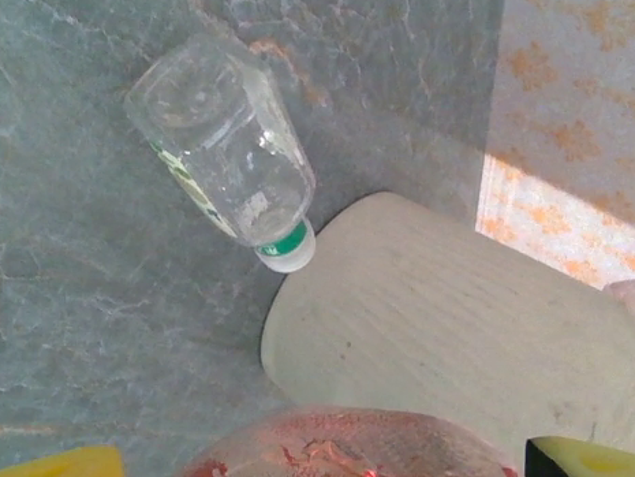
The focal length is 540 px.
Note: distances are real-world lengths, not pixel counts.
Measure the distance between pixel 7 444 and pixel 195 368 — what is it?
5.56 inches

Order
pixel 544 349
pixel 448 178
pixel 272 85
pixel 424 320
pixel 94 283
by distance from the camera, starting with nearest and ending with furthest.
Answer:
pixel 272 85
pixel 94 283
pixel 544 349
pixel 424 320
pixel 448 178

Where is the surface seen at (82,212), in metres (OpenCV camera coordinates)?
(-0.116, -0.013, 0.265)

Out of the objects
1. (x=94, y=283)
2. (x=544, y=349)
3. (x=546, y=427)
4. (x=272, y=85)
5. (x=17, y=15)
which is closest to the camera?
(x=17, y=15)

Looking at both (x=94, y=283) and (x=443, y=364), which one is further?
(x=443, y=364)

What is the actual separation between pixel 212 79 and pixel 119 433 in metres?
0.27

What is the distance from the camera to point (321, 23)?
330 millimetres

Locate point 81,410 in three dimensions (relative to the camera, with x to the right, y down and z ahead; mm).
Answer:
(-151, 110, 336)

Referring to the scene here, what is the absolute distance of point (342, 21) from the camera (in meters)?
0.34

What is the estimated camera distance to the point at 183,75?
0.25 metres

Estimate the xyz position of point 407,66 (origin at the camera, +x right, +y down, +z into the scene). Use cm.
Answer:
(7.1, -13.6, 42.9)

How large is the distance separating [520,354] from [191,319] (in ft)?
0.74

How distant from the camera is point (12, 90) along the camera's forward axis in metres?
0.21

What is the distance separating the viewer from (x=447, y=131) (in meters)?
0.55

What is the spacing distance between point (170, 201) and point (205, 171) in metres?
0.08

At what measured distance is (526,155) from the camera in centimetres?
62.9

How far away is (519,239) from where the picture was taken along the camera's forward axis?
757 mm

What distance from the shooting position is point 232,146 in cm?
23.4

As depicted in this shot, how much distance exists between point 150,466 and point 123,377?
0.13m

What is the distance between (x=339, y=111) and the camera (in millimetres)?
390

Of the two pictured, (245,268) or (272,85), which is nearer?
(272,85)

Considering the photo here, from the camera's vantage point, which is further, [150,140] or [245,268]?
[245,268]

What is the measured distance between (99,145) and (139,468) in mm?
289
